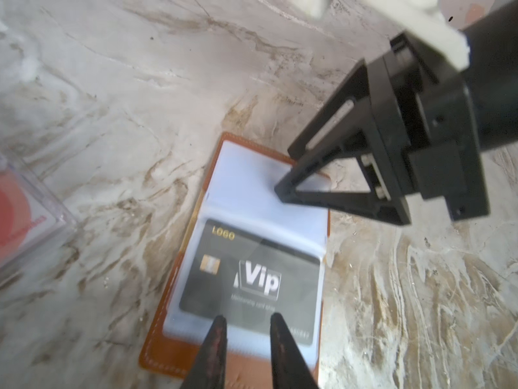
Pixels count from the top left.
<question>Along the gripper's forward direction, how far do the fingertips have left to the glossy dark grey Vip card at (253, 280) (cm)? A rough figure will do.</question>
<answer>Approx. 4 centimeters.</answer>
<question>pointing line of jaws within 3 centimeters of the glossy dark grey Vip card at (253, 280)
True or false?</question>
<answer>True.</answer>
